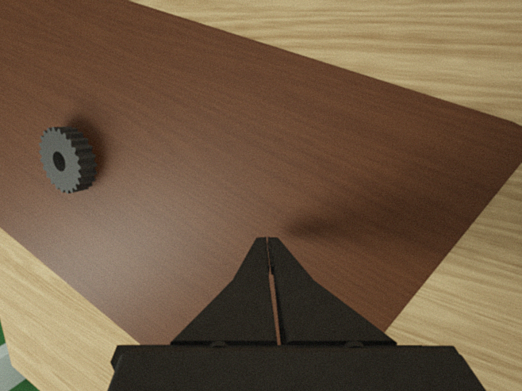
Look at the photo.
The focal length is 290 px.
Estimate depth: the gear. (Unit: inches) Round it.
7 inches.
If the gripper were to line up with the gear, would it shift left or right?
Left.
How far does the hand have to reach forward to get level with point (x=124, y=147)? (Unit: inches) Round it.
2 inches.
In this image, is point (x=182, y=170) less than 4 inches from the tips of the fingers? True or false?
True.
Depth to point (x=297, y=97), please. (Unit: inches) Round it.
5 inches.
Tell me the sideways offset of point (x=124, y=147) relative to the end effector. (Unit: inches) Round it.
3 inches to the left.
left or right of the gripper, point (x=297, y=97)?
Right.
